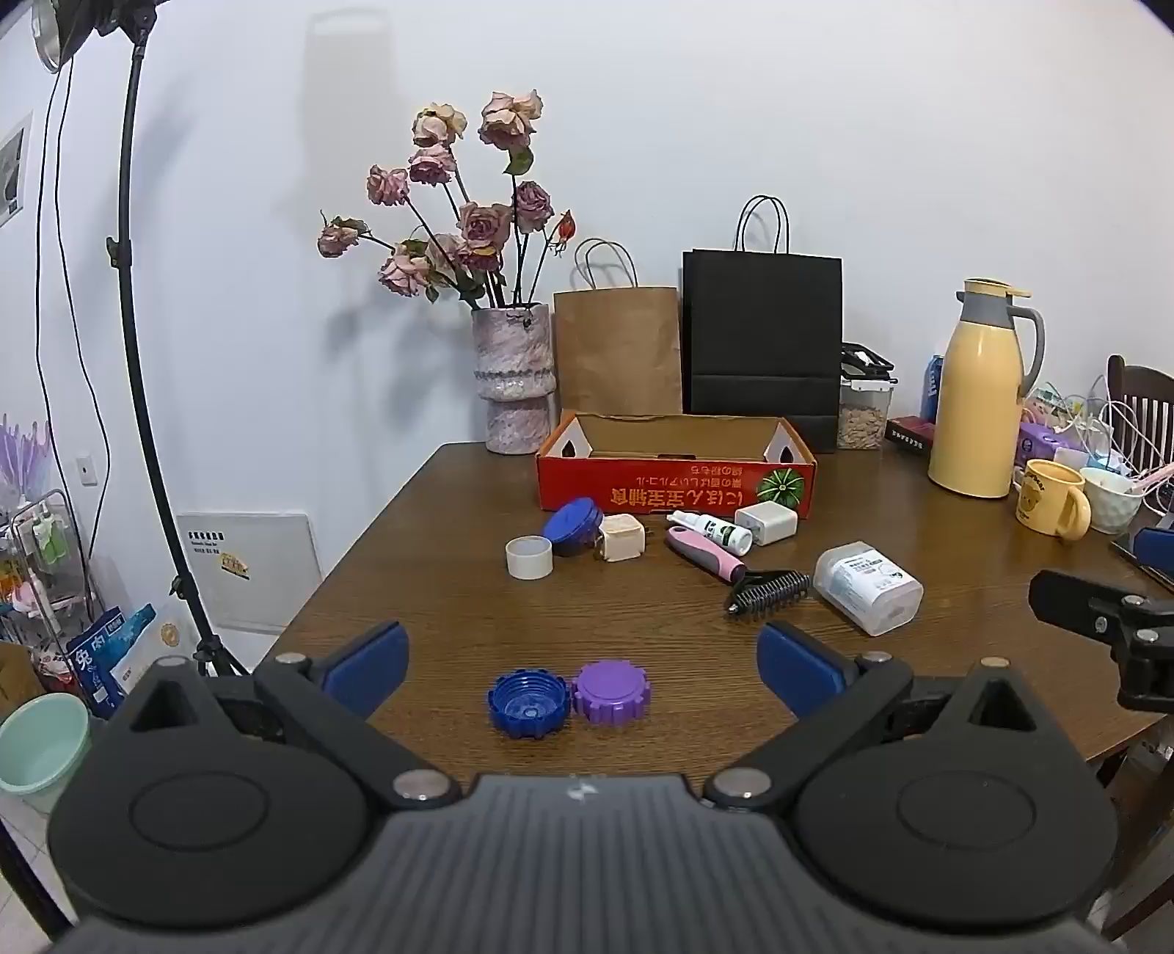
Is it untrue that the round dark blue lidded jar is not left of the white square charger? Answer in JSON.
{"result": "yes"}
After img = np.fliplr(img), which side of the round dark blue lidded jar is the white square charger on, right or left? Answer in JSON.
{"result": "left"}
